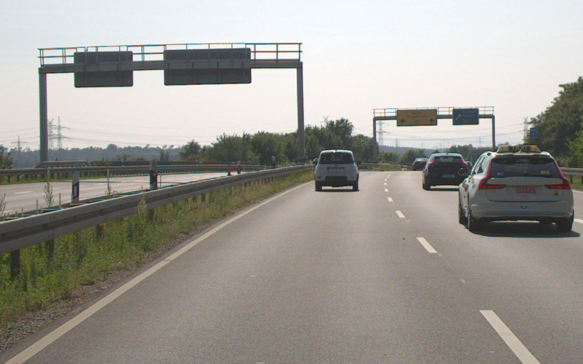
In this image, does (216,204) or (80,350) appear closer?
(80,350)

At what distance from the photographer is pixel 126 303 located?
49.0ft

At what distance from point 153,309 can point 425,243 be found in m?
10.3

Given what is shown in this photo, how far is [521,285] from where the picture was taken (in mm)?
16974

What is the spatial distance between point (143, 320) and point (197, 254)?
8.32m

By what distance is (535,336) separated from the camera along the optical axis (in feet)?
41.3

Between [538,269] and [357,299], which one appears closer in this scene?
[357,299]

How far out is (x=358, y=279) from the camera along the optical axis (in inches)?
699

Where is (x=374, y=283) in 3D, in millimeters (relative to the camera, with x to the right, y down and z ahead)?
(920, 1116, 17347)

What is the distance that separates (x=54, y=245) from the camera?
18.9 meters

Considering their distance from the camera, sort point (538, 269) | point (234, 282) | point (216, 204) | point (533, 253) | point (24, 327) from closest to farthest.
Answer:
1. point (24, 327)
2. point (234, 282)
3. point (538, 269)
4. point (533, 253)
5. point (216, 204)

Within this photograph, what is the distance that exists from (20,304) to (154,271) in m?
4.96

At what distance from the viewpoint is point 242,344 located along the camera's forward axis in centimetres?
1206

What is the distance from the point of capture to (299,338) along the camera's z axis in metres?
12.3

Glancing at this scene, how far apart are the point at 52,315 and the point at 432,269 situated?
6.33 metres

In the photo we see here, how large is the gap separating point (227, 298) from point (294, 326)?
8.48ft

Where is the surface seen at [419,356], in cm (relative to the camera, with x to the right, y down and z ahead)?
(93, 127, 1141)

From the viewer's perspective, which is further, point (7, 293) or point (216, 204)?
point (216, 204)

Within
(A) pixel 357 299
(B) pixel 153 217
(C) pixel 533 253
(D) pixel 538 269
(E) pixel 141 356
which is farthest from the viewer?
(B) pixel 153 217

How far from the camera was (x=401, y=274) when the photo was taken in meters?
18.4

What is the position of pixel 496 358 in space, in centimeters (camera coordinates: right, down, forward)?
(147, 126, 1116)

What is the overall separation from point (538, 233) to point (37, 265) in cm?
1348

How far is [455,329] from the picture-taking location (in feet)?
42.3
